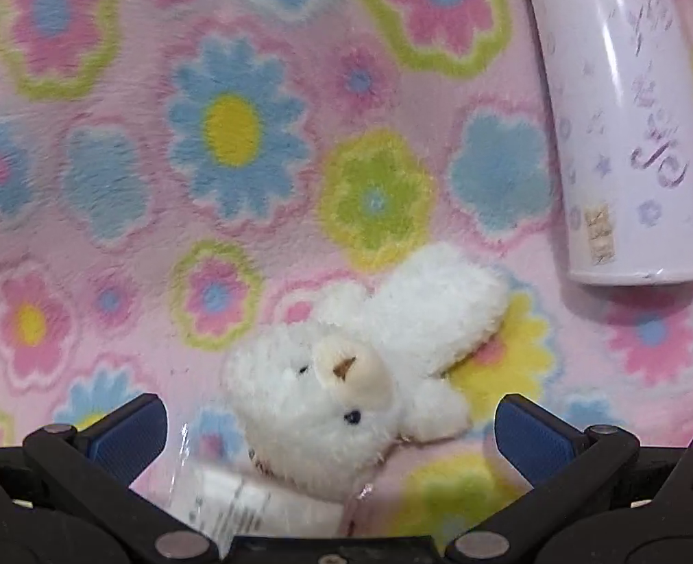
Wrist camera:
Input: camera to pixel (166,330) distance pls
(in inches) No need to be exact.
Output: 9
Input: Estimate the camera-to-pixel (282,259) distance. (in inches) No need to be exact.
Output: 9
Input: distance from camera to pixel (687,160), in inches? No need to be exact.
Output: 6
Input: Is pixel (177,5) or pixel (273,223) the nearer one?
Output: pixel (177,5)
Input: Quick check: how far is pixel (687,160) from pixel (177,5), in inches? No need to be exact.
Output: 8
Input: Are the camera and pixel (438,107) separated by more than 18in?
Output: no
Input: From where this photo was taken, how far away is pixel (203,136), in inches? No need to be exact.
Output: 8
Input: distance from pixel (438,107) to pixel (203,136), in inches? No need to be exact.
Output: 4
